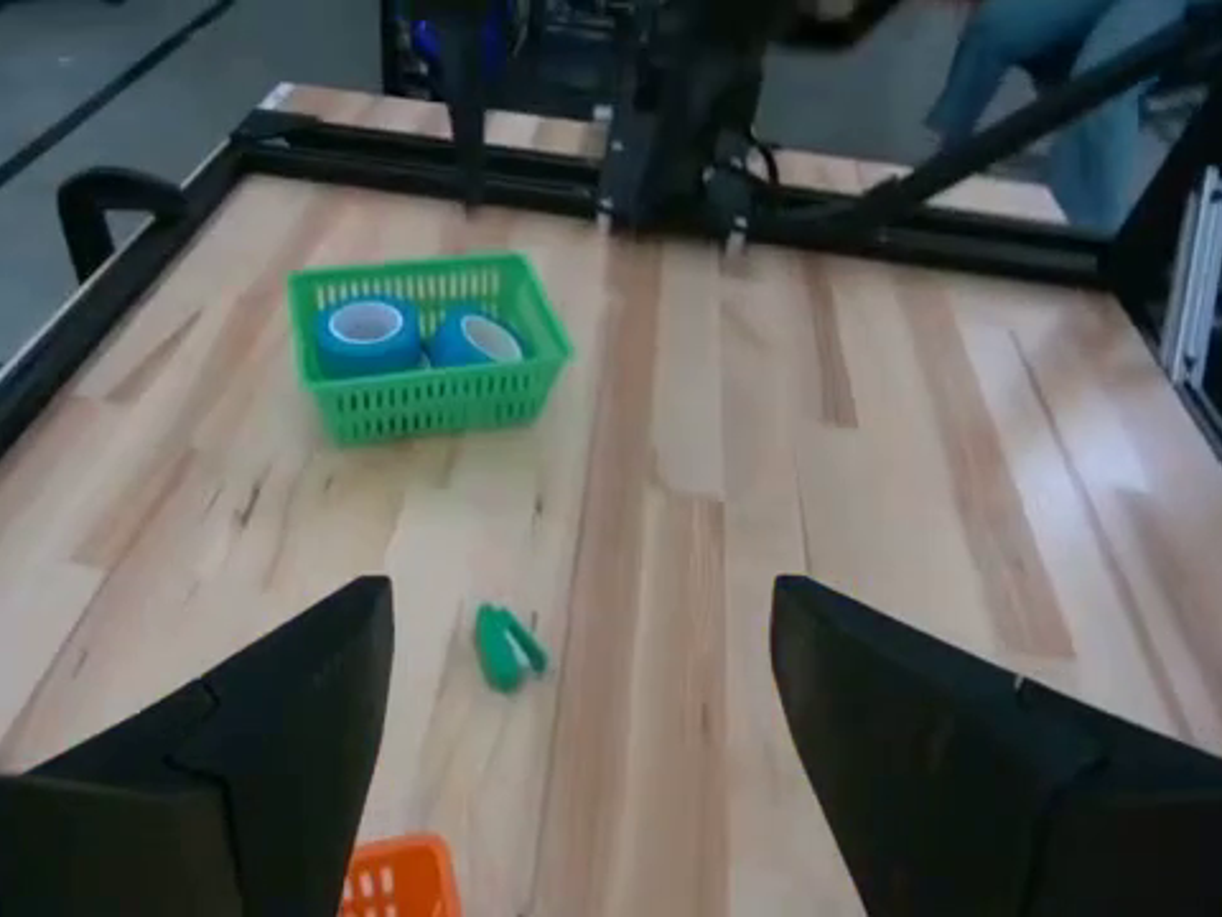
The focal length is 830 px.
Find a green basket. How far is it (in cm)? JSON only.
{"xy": [418, 403], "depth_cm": 46.4}
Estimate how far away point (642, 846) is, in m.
0.331
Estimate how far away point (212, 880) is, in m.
0.056
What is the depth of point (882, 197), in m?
0.640
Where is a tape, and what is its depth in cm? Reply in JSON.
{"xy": [367, 334], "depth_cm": 49.1}
